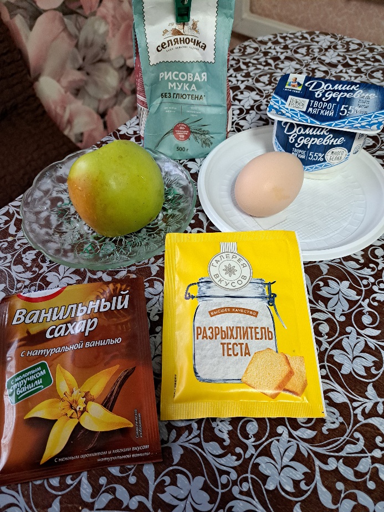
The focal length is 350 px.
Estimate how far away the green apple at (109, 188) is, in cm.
25.2
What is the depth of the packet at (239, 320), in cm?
22.0
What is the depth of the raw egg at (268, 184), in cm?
27.0
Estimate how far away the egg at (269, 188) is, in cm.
27.0
